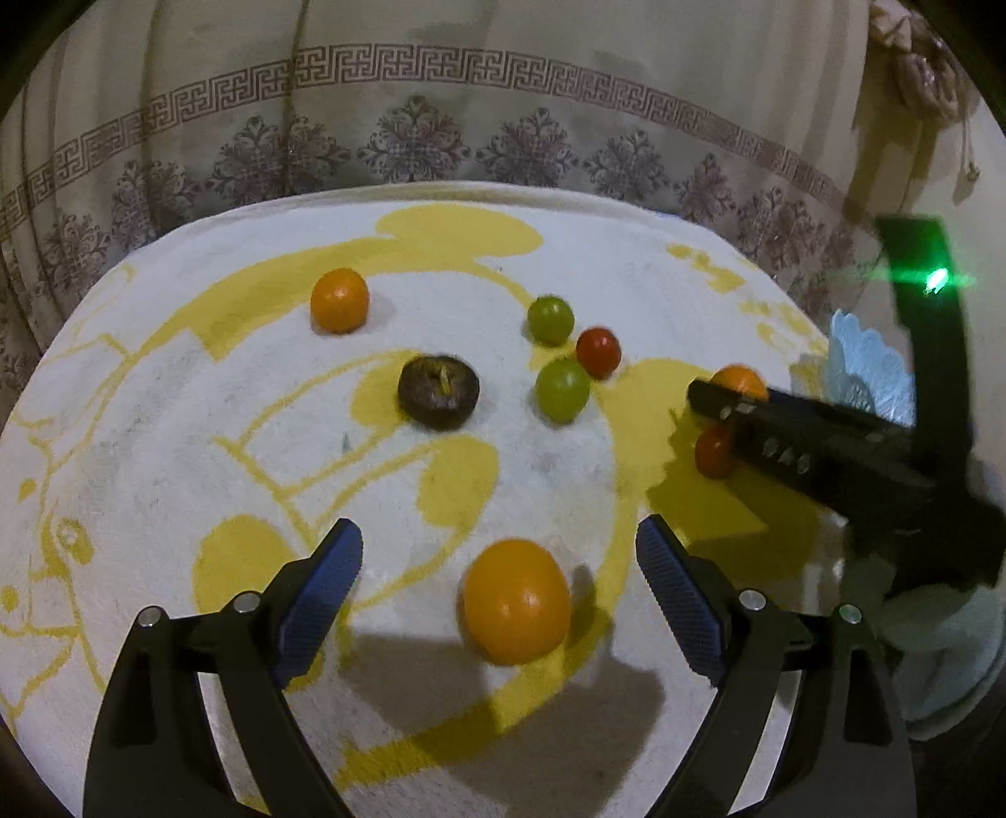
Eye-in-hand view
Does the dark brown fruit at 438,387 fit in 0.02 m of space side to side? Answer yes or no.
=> no
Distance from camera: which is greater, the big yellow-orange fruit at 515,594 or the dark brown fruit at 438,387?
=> the dark brown fruit
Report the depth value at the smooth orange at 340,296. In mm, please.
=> about 202 mm
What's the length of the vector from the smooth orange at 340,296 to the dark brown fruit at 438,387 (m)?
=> about 0.09 m
